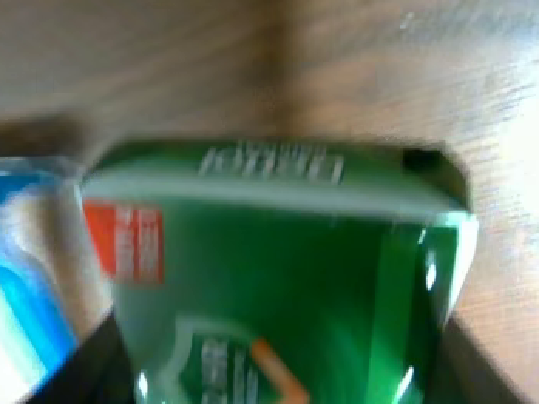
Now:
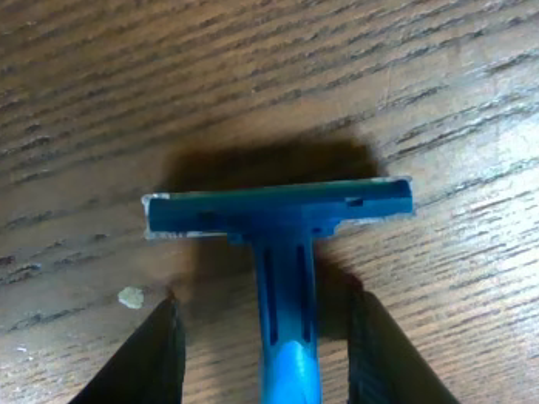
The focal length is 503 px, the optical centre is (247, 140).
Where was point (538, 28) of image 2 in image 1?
[127, 72]
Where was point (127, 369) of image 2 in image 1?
on the gripper
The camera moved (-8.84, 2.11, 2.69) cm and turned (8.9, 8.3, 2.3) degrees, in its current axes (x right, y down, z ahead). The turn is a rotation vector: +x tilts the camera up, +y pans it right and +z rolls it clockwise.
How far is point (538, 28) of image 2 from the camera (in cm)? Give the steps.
In image 1: (127, 72)
Lens distortion: small
Corrected for the turn = (127, 72) rotated by (-8.9, -8.3, -2.3) degrees = (47, 156)
Parallax in x = 47 - 538 = -491 px
Pixels from centre = 47 - 247 = -200 px
Depth = (focal length * move right - pixels from centre * move ahead) / parallax = (503 * (-8.84) - (-200) * 2.69) / (-491) = (-4446.52 - (-538)) / (-491) = -3908.52 / (-491) = 8.0 cm
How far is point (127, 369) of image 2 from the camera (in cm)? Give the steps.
In image 1: it moves with the camera, so can't triangulate
Depth ~ 6.6 cm
